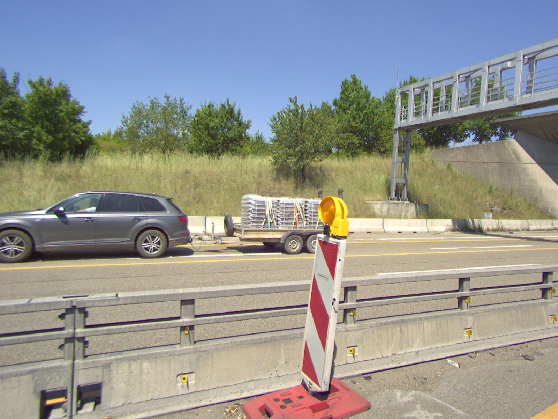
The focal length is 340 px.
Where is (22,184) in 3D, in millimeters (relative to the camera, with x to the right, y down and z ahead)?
(-12968, -1226, 17730)

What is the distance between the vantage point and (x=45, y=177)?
61.0 feet

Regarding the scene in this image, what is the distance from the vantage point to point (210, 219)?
983 cm

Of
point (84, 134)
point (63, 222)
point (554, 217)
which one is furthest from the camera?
point (84, 134)

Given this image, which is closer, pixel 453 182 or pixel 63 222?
pixel 63 222

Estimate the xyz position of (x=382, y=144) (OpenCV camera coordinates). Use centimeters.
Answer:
(1074, -646, 3556)

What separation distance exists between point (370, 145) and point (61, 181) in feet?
90.5

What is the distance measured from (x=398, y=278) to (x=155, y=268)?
17.0 ft

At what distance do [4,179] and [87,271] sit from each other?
13274mm

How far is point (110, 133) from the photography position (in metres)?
44.5

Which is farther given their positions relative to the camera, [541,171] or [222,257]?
[541,171]

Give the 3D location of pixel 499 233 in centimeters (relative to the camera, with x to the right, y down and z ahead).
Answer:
(1378, 142, 2108)

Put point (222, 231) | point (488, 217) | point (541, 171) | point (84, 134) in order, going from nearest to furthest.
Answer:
point (222, 231) → point (488, 217) → point (541, 171) → point (84, 134)

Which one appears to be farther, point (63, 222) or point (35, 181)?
point (35, 181)

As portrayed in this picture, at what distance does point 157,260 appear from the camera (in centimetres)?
849

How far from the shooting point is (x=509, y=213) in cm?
2972

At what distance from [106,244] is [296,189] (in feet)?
54.1

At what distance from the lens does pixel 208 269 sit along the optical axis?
759 cm

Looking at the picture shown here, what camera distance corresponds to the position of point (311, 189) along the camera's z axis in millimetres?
24161

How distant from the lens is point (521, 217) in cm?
2612

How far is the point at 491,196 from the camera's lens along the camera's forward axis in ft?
101

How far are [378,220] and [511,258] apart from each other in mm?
10080

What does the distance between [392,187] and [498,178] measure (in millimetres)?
15423
